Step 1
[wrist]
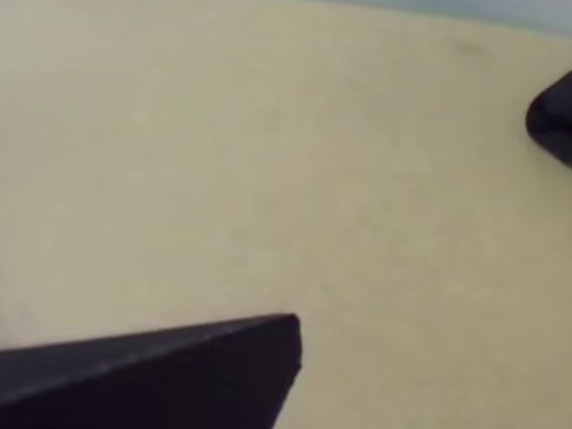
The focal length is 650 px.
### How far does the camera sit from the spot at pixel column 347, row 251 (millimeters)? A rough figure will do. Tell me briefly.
Around 371 millimetres.

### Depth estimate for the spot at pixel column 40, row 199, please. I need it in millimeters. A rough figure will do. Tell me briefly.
About 410 millimetres from the camera.

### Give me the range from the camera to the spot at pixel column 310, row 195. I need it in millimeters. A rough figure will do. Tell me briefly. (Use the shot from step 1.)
I'd say 398 millimetres.

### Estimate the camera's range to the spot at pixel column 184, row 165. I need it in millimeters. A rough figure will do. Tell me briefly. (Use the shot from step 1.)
420 millimetres or so.

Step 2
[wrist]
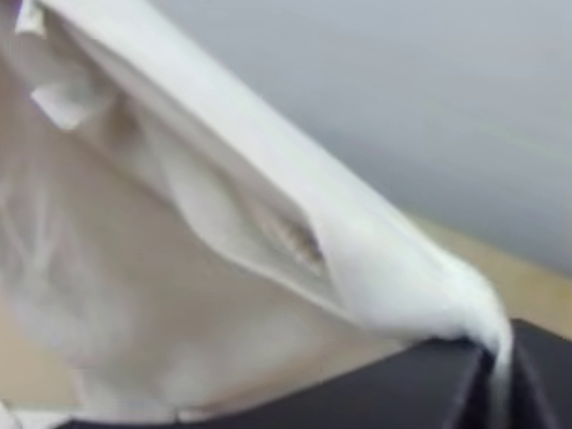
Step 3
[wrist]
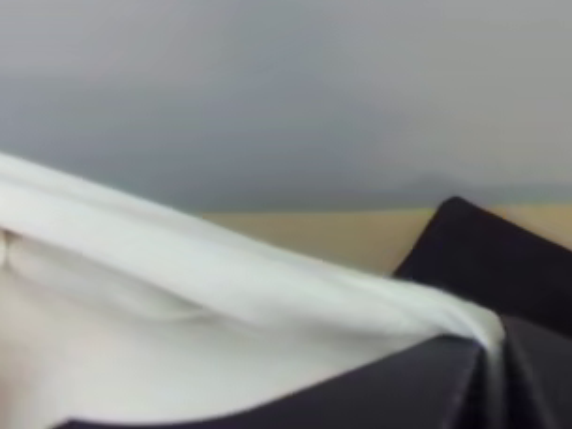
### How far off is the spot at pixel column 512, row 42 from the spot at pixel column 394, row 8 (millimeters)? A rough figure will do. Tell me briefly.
Approximately 105 millimetres.

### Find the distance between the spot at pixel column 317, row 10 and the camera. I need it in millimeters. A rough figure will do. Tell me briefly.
The depth is 441 millimetres.

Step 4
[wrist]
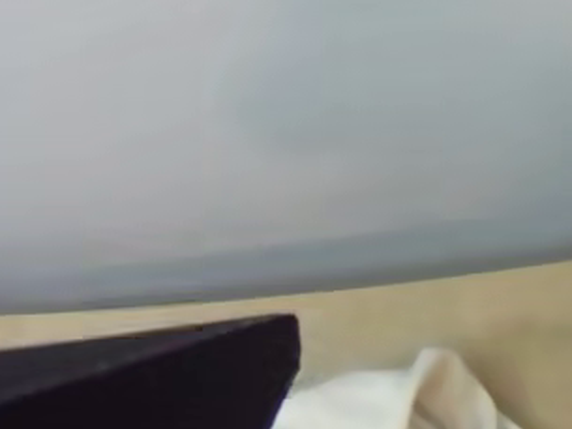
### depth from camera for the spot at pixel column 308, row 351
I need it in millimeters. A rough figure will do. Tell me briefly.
The depth is 288 millimetres.

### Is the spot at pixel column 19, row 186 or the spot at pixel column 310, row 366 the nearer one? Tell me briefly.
Closer: the spot at pixel column 310, row 366

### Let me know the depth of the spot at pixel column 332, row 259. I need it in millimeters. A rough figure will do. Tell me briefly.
The depth is 366 millimetres.

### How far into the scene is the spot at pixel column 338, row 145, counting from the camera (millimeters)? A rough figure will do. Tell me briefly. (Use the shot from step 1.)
Approximately 423 millimetres.

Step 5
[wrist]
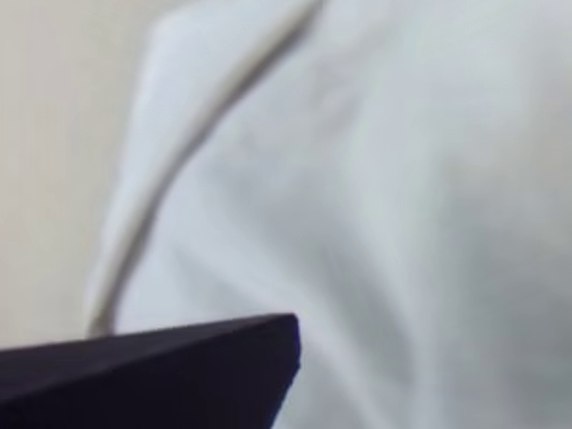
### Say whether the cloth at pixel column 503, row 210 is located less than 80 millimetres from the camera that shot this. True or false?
false

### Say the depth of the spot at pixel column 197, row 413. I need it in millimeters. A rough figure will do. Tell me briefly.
Somewhere near 83 millimetres.

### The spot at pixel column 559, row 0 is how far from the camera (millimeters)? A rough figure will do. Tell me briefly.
That's 118 millimetres.

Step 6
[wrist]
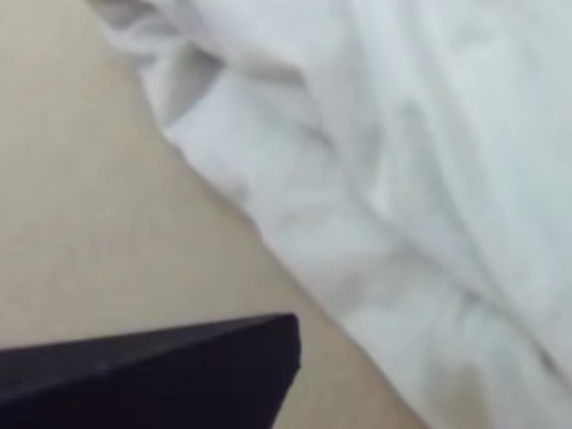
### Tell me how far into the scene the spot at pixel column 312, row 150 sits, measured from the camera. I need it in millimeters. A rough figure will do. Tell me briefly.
Roughly 150 millimetres.

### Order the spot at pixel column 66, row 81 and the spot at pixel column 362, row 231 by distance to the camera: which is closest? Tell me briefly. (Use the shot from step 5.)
The spot at pixel column 362, row 231 is nearer the lens.

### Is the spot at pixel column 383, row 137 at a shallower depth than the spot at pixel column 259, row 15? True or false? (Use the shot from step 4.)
false

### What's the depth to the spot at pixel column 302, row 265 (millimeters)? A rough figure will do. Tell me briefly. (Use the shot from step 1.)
It's roughly 368 millimetres from the lens.

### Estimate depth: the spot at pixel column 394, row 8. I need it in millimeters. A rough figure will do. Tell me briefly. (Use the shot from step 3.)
The spot at pixel column 394, row 8 sits about 445 millimetres away.

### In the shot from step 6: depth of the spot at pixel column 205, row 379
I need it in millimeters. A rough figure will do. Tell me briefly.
Somewhere near 85 millimetres.

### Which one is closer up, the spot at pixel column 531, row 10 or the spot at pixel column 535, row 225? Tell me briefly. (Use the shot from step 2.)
The spot at pixel column 531, row 10, it seems.

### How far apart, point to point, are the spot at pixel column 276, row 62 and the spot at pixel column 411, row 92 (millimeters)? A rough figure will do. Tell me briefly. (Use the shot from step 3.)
Roughly 112 millimetres.

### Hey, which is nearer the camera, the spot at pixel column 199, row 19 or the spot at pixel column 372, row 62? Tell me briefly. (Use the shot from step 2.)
The spot at pixel column 372, row 62, I think.

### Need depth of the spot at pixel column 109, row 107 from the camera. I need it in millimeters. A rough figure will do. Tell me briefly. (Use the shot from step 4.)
Around 299 millimetres.

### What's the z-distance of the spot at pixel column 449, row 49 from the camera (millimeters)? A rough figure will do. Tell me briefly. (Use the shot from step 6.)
128 millimetres.

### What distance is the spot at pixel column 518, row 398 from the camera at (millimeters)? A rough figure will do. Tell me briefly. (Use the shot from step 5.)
About 116 millimetres from the camera.

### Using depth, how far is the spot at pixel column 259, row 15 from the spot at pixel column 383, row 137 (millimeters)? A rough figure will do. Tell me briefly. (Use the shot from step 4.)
~86 millimetres

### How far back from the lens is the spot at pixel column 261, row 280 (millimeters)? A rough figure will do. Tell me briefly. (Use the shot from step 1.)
Roughly 364 millimetres from the viewpoint.

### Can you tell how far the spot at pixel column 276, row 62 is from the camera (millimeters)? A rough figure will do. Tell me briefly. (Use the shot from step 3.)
That's 466 millimetres.

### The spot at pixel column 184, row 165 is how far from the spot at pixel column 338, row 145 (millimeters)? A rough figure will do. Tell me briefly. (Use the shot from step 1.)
About 103 millimetres.

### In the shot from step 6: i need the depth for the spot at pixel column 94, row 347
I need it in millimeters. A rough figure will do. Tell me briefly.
Estimated at 76 millimetres.

